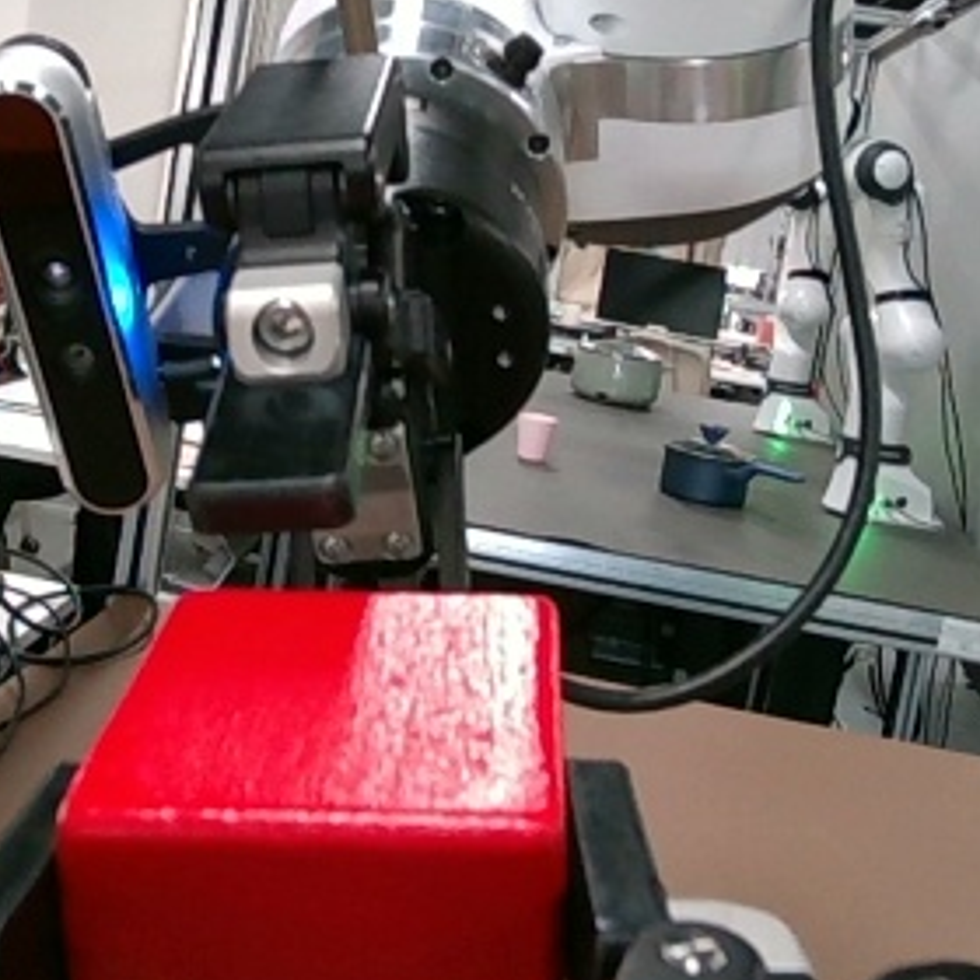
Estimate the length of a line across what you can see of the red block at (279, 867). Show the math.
True size ≈ 4.9 cm
Edges: (61, 867), (565, 867)
Size in pixels = 565 - 61 = 504 px
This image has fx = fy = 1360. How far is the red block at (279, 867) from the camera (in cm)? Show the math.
Depth = focal length × true size / size in pixels = 1360 × 4.9 / 504 = 13.2 cm
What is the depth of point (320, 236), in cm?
26.6
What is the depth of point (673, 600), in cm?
197.3
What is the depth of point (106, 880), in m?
0.133
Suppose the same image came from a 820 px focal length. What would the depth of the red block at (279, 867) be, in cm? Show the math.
Depth = focal length × true size / size in pixels = 820 × 4.9 / 504 = 8.0 cm
